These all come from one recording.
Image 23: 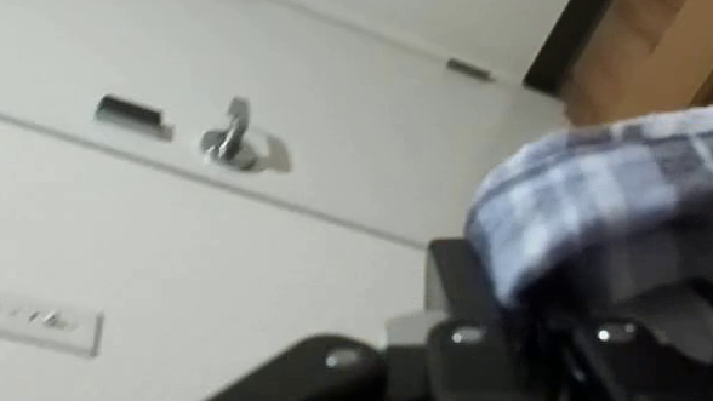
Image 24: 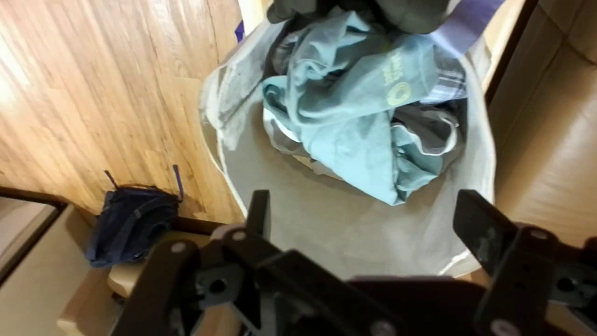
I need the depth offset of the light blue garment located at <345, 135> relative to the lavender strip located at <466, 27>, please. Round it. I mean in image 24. By about 13 cm.
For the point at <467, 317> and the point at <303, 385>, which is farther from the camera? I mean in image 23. The point at <467, 317> sits farther back.
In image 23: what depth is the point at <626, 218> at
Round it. That's 14 cm.
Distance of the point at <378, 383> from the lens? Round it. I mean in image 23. 12 cm or so.
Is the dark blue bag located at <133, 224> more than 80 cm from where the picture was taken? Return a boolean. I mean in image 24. True
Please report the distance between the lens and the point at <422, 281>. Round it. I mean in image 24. Its depth is about 10 cm.
